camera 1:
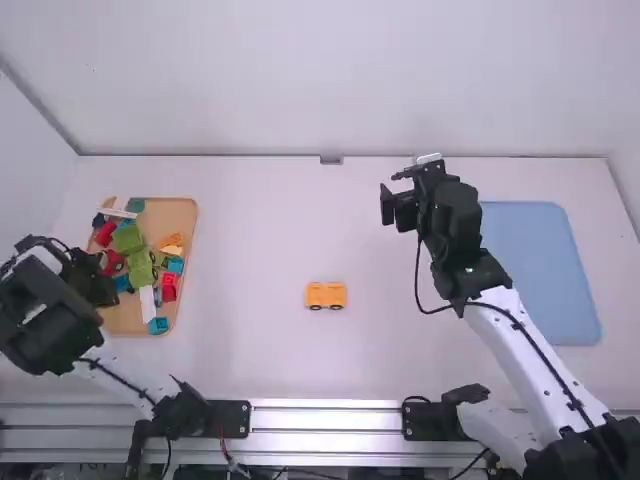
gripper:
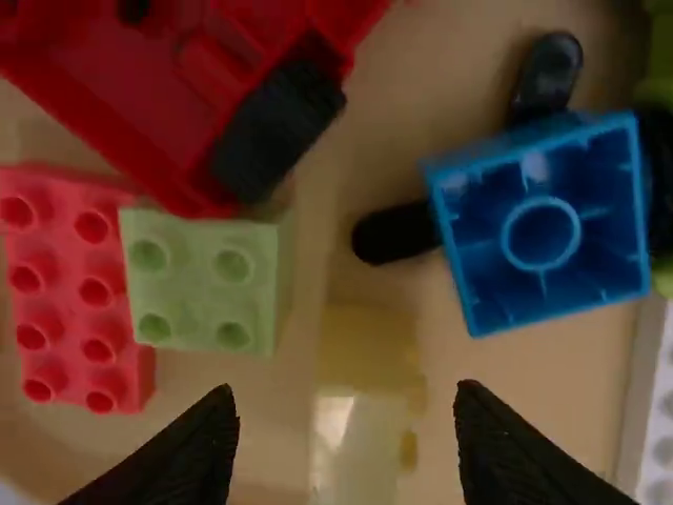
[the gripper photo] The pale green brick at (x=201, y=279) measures three centimetres across.
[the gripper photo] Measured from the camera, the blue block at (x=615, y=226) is seven centimetres away.
